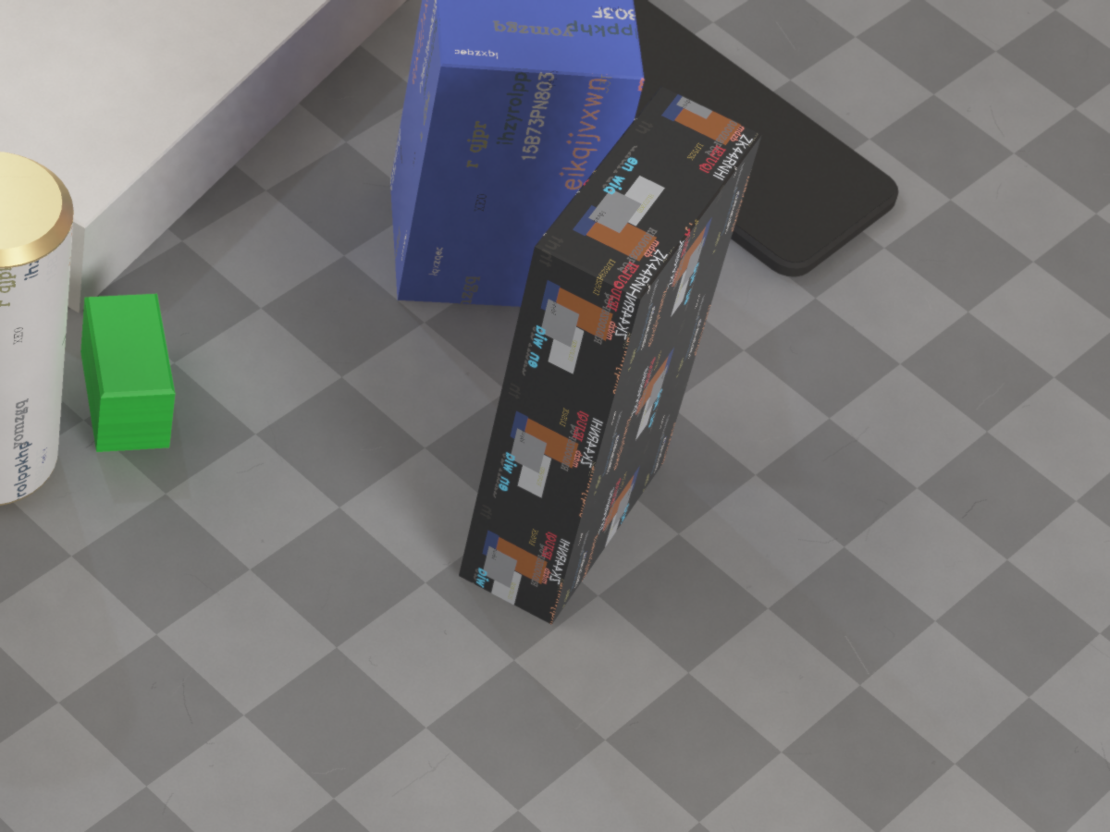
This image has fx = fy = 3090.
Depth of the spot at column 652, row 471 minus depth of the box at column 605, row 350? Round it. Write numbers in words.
Fifteen centimetres
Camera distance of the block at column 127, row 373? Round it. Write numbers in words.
One hundred eleven centimetres
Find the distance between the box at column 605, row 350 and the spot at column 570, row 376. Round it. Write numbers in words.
Two centimetres
